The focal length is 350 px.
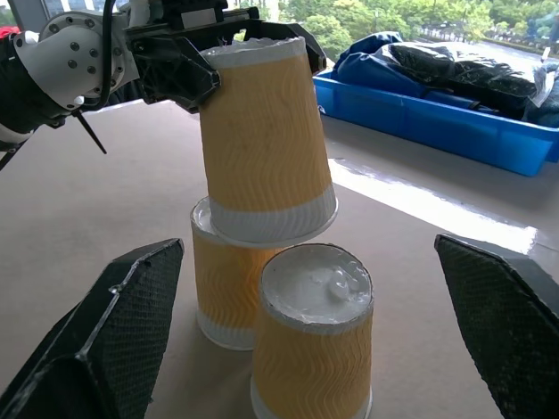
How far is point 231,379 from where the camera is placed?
198 millimetres

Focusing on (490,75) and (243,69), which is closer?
(243,69)

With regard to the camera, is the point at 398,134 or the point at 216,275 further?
the point at 398,134

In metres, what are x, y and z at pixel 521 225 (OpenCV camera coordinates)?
(0.220, 0.014, 0.319)

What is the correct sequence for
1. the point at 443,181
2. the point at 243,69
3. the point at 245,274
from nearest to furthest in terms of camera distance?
the point at 243,69, the point at 245,274, the point at 443,181

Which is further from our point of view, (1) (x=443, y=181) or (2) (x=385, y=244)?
(1) (x=443, y=181)

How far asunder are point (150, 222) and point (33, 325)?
12.4 cm

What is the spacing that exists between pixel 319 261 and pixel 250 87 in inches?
3.34

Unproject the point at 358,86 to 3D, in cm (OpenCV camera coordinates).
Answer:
(11.0, -17.1, 48.9)

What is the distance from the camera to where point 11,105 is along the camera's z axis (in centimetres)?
24.1

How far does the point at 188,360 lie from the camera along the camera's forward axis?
0.208 metres

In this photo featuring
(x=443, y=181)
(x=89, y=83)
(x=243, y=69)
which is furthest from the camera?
(x=443, y=181)

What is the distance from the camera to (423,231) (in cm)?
31.2

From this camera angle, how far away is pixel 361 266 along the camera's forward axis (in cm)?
16.3

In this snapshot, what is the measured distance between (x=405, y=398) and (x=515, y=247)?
18.3cm

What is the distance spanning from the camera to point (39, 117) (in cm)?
25.5

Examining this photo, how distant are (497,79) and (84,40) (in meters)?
0.417

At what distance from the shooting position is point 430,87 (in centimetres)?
44.6

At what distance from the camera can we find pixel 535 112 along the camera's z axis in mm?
398

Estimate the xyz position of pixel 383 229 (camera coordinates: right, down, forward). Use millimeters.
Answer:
(93, 18, 314)

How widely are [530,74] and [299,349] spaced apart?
1.415 ft

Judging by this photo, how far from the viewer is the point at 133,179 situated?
1.317ft

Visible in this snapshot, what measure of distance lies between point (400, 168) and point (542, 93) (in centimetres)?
18.0
